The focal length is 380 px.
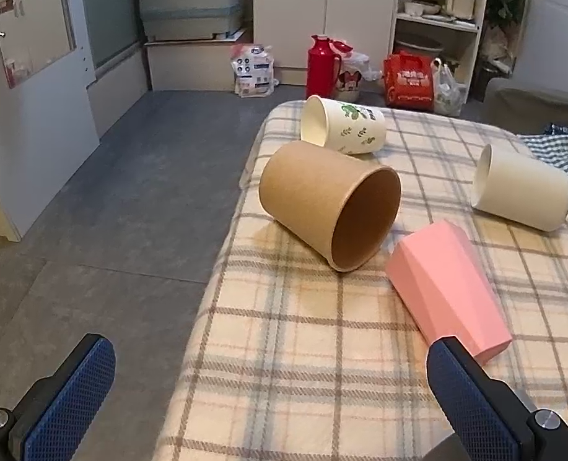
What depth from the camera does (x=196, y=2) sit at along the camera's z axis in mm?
1579

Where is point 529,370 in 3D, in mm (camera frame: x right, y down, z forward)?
(189, 107, 232)

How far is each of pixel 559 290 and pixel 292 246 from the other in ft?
0.857

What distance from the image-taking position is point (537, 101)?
2.954 ft

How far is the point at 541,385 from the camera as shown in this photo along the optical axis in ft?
0.729

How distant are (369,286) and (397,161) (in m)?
0.198

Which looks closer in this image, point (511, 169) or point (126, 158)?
point (511, 169)

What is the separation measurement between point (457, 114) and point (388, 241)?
1.734m

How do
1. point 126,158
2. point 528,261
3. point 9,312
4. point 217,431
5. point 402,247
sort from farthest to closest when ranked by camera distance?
point 126,158, point 9,312, point 528,261, point 402,247, point 217,431

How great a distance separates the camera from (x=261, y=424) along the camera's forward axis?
0.691 ft

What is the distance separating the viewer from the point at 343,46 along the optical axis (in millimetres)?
1484

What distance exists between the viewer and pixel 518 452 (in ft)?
0.192

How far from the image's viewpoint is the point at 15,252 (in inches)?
38.78

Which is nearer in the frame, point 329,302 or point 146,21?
point 329,302

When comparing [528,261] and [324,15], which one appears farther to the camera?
[324,15]

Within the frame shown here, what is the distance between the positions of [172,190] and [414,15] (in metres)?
1.513

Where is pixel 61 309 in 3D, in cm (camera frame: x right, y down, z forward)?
(-57.4, 20.6, 85.2)

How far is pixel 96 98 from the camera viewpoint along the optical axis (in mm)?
1428

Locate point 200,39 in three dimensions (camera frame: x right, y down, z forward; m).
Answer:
(-0.413, -0.964, 1.713)

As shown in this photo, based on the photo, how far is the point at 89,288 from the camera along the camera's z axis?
91.3 centimetres

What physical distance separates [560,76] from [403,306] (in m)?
1.814

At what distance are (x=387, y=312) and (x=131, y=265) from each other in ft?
2.831

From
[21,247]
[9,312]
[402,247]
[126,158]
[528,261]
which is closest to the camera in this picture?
[402,247]
